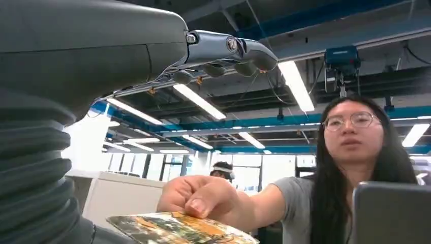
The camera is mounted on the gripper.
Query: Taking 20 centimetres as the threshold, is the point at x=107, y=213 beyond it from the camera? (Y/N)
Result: Y
